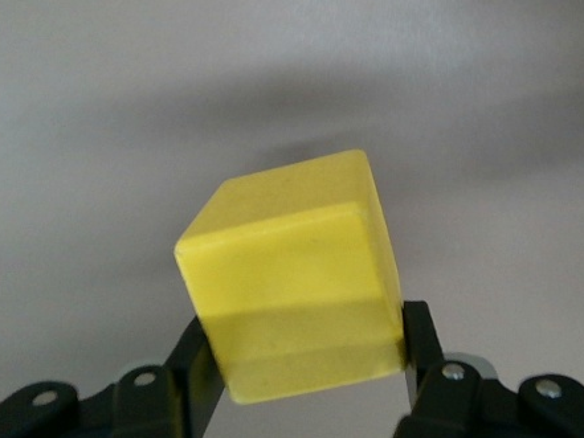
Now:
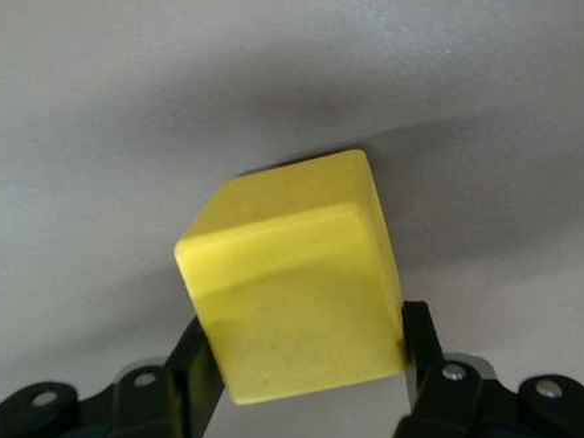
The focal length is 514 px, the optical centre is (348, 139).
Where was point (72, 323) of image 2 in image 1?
[196, 190]
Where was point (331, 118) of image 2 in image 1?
[396, 79]
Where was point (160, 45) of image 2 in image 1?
[293, 13]
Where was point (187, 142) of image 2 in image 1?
[299, 79]
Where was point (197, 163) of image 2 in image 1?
[303, 95]
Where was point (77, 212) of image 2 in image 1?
[215, 115]
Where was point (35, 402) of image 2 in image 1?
on the gripper
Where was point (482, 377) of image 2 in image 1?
on the gripper
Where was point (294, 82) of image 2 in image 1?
[376, 52]
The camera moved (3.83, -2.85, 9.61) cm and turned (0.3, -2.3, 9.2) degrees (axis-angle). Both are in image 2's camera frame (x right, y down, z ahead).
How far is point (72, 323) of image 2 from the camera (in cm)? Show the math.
Same point in image 1: (196, 190)
Lens distortion: small
With the camera's turn undone = (196, 190) rotated by (-0.3, 2.3, -9.2) degrees = (228, 214)
Disparity in x = 228 − 72 = 156 px
Pixels from centre = 228 − 348 = -120 px
Depth = (focal length × move right − pixels from centre × move ahead) / disparity = (514 × 3.83 − (-120) × 9.61) / 156 = (1968.62 − (-1153.2)) / 156 = 3121.82 / 156 = 20.0 cm
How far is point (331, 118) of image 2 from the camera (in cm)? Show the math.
Same point in image 1: (396, 79)
Lens distortion: small
With the camera's turn undone = (396, 79) rotated by (-0.3, 2.3, -9.2) degrees = (407, 73)
Disparity in x = 407 − 331 = 76 px
Pixels from centre = 407 − 348 = 59 px
Depth = (focal length × move right − pixels from centre × move ahead) / disparity = (514 × 3.83 − 59 × 9.61) / 76 = (1968.62 − 566.99) / 76 = 1401.63 / 76 = 18.4 cm
